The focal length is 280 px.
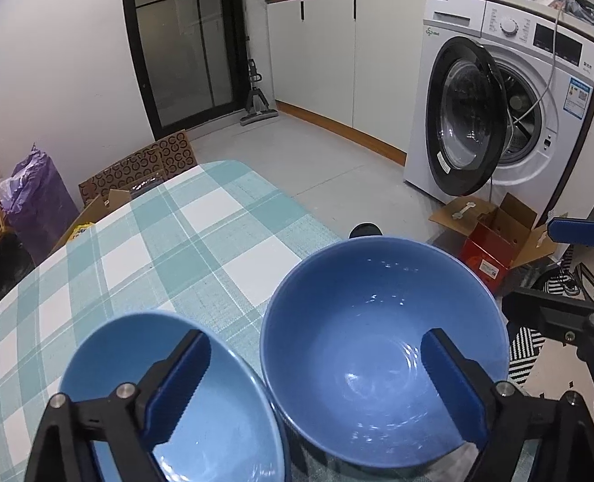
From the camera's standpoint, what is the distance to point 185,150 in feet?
3.379

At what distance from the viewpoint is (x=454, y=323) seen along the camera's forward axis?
0.641 feet

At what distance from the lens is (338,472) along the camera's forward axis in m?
0.161

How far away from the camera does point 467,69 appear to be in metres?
0.584

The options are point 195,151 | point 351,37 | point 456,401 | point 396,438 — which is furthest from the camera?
point 195,151

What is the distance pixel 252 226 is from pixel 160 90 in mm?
1564

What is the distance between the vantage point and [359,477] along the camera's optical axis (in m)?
0.156

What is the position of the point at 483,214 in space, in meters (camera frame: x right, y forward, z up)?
(0.620, 0.771, 0.095)

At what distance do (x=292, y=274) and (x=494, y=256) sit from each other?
70.7 cm

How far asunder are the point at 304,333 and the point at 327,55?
1485 mm

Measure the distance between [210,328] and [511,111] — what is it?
137.6 cm

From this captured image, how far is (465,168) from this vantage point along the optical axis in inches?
24.80

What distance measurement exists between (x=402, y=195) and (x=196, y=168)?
0.892 m

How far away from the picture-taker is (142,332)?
16.1 cm

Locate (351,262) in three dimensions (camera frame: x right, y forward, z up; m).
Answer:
(0.044, 0.223, -0.017)

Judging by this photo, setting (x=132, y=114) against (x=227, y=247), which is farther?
(x=132, y=114)

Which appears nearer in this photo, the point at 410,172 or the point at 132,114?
the point at 132,114

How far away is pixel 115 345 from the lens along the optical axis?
161 mm

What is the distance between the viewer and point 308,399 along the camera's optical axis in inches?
6.66

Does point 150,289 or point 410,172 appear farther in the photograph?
point 410,172

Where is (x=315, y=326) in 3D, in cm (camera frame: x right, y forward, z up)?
(1.4, 21.7, -6.9)

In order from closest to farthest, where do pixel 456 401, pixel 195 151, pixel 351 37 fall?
pixel 456 401 < pixel 351 37 < pixel 195 151

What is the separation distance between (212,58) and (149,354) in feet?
6.017
